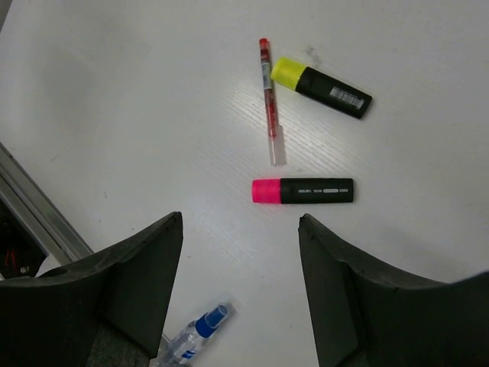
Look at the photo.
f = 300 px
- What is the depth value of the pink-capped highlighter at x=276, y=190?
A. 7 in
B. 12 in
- B
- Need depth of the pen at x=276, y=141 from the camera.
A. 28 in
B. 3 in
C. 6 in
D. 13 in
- D
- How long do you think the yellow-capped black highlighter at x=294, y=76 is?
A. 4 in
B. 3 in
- A
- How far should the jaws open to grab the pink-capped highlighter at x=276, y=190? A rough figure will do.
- 1 in
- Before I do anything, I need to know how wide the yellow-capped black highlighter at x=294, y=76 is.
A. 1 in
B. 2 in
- A
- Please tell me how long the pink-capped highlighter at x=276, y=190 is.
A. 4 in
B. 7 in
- A
